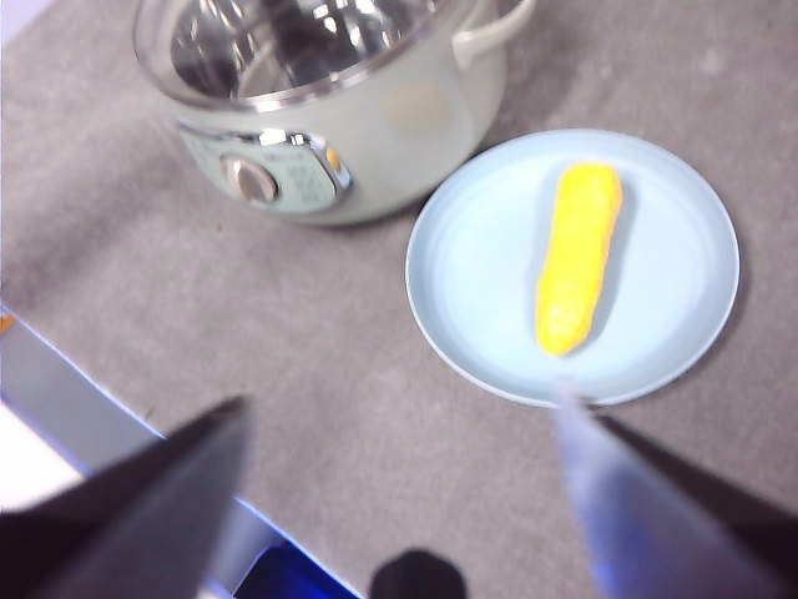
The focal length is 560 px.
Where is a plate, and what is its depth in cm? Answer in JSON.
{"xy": [474, 262], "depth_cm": 38.9}
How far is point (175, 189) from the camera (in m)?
0.50
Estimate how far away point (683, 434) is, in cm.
31.1
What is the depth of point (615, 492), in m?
0.09
